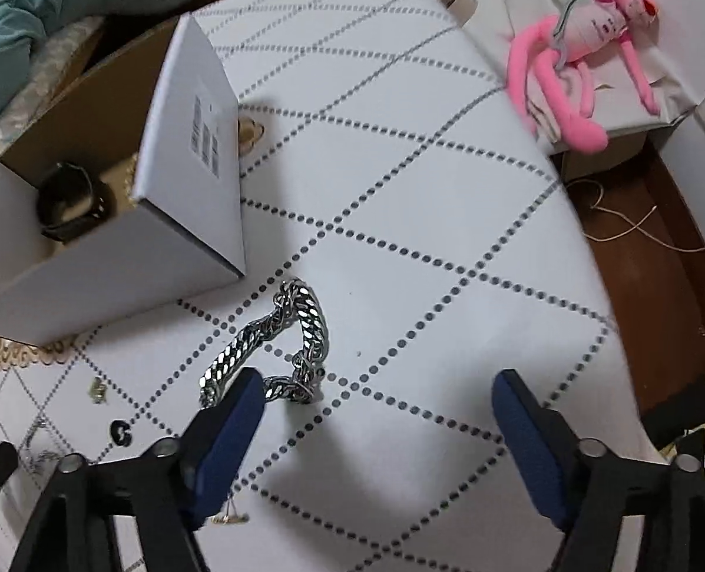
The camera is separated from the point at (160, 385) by 0.15 m.
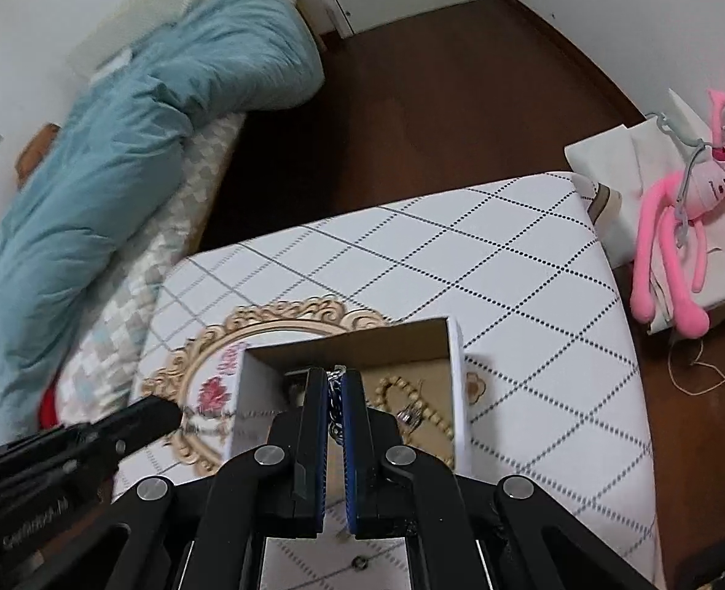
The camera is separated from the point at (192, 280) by 0.49 m.
